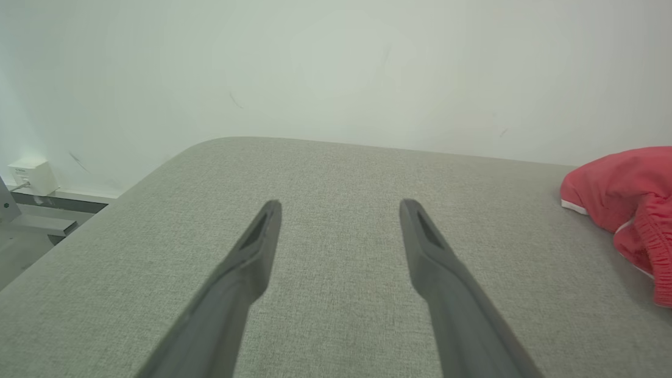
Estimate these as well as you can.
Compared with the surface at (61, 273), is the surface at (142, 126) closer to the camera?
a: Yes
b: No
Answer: b
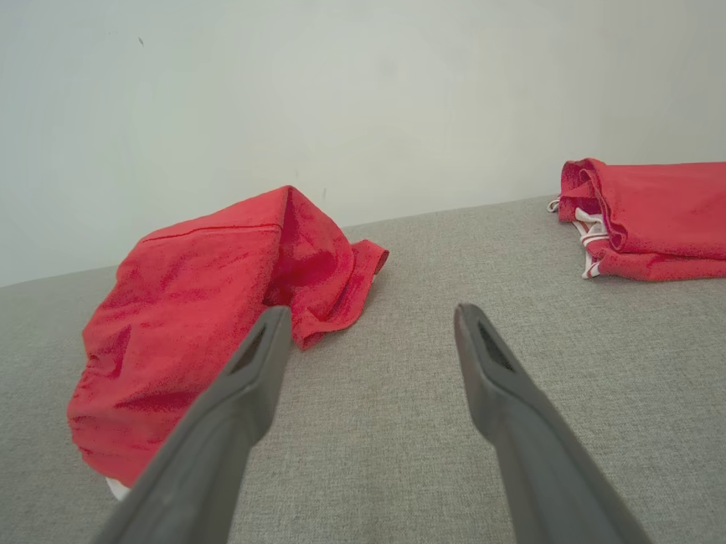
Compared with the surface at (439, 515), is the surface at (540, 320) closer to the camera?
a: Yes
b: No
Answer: b
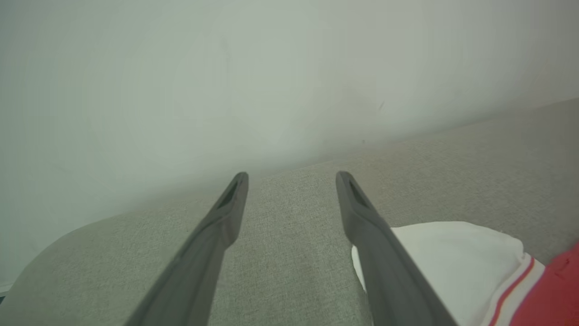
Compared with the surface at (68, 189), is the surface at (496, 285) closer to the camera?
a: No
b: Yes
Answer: b
